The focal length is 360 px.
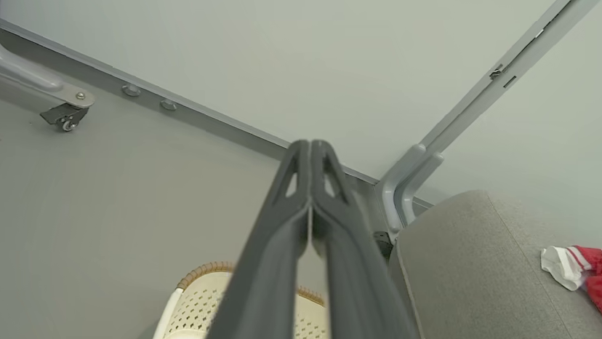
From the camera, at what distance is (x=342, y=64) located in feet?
2.460

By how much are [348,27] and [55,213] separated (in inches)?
24.23

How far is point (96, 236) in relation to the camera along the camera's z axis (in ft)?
1.871

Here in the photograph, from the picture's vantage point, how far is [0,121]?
59.9cm

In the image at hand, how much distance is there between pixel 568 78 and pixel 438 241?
1.729 ft

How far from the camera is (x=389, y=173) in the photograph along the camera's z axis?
3.189 feet

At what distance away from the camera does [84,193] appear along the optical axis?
603mm

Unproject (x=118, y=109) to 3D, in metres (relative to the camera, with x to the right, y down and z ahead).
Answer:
(-0.398, -0.131, 0.765)

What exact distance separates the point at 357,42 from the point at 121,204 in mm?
549

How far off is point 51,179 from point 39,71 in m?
0.192

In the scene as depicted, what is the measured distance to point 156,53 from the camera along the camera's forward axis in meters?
0.707

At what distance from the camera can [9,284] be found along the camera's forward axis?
469mm

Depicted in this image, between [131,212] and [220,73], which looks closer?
[131,212]

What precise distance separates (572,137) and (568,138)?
1.1cm

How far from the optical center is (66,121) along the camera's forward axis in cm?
63.4

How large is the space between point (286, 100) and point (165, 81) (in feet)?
0.874

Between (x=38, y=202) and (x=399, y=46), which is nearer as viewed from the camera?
(x=38, y=202)

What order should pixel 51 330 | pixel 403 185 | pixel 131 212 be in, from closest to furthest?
pixel 51 330, pixel 131 212, pixel 403 185

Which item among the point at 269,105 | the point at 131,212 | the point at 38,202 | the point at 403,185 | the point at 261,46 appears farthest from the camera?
the point at 403,185

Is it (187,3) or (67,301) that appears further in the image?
(187,3)

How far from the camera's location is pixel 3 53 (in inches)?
22.26

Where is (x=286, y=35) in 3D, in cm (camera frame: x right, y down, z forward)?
(-2.9, -27.2, 69.8)

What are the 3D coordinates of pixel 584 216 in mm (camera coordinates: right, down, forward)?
(937, 156, 1175)
